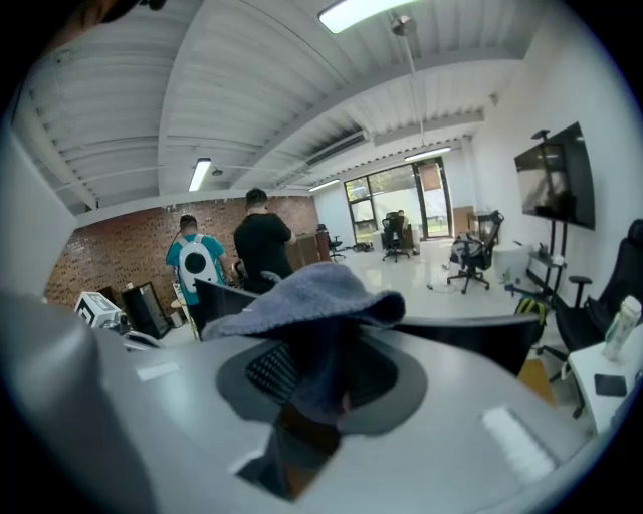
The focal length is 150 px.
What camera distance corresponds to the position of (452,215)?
346.3cm

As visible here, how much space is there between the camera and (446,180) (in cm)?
330.5

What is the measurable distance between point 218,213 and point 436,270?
4807 millimetres

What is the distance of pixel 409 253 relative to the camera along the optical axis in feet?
11.481

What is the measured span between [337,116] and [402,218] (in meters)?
2.332

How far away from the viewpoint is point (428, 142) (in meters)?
2.968

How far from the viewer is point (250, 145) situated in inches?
83.96

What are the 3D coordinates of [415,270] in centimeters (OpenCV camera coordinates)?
(171.7, 37.0, 258.7)

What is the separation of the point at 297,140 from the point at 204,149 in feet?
5.247

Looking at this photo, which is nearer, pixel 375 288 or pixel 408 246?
pixel 375 288

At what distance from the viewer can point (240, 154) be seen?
7.549ft

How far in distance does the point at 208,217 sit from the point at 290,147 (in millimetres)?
2430

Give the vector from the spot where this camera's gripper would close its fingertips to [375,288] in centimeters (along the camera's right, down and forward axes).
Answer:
(84.4, 56.8, 227.0)

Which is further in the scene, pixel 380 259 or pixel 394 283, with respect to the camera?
pixel 380 259

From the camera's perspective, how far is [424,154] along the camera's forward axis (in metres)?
2.789

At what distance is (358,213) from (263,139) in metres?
4.008

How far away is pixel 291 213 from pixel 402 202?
3629 mm

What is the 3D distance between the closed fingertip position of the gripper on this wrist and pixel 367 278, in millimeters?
2880

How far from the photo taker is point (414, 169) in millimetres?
3887

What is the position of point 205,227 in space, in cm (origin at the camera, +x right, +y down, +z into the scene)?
(-273.2, -54.4, 291.9)

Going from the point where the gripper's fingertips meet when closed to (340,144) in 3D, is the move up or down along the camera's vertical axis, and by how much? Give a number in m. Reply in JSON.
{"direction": "up", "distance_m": 2.069}

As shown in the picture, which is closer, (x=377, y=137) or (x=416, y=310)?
(x=416, y=310)

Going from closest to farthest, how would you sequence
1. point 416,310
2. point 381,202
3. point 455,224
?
point 416,310, point 455,224, point 381,202

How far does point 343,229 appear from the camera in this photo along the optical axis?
5.656 m

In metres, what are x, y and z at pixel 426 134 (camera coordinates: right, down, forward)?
(2.349, -2.701, 2.549)

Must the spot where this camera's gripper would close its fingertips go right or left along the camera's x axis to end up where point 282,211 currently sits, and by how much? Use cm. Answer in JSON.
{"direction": "left", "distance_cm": 131.9}

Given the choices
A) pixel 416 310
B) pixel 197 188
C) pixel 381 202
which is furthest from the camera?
pixel 381 202
